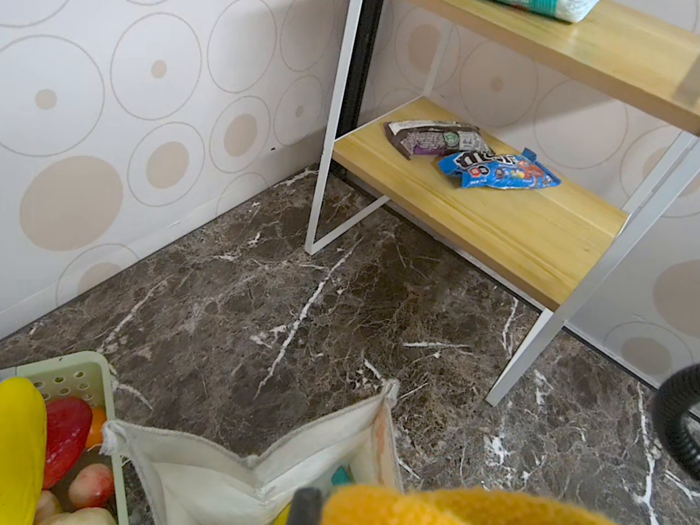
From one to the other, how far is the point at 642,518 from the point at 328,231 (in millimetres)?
464

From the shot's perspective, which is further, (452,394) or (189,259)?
(189,259)

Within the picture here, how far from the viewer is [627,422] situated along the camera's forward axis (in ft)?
1.766

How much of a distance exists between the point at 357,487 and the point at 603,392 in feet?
1.888

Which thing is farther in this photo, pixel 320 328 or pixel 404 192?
pixel 320 328

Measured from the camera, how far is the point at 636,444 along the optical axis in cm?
52.1

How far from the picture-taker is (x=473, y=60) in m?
0.598

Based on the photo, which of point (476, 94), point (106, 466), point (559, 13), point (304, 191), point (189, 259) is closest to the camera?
point (559, 13)

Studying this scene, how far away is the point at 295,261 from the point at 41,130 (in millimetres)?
309

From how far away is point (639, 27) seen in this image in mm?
393

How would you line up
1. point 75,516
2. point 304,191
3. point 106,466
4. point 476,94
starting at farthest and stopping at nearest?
point 304,191
point 476,94
point 106,466
point 75,516

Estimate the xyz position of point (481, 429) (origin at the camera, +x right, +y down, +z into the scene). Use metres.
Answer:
(0.140, 0.166, 0.495)

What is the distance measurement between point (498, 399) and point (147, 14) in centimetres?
50.9

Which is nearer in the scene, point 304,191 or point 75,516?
point 75,516

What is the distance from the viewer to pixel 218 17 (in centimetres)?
48.0

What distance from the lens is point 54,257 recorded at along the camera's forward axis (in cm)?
48.0

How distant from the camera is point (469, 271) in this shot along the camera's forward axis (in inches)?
25.67

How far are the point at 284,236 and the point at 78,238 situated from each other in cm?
24.9

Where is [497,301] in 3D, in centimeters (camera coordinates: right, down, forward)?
(19.9, 4.8, 62.5)

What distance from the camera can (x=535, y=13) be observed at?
1.191 ft

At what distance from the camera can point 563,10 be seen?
34.4cm

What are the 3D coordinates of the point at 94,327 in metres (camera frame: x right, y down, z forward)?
(-0.276, 0.064, 0.485)

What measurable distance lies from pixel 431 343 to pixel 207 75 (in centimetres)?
39.3
